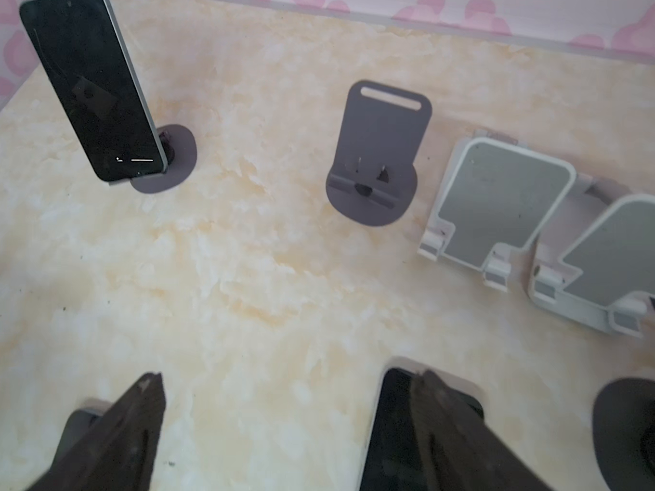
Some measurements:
Aligning the claw with the dark phone at (x=392, y=472) in the gripper frame takes 7.3 cm to the right and 16.5 cm down.
The gap between the jaw tips and the phone stand at (x=373, y=174) is about 19.4 cm.
The dark phone at (x=392, y=472) appears at a camera distance of 22.3 cm.
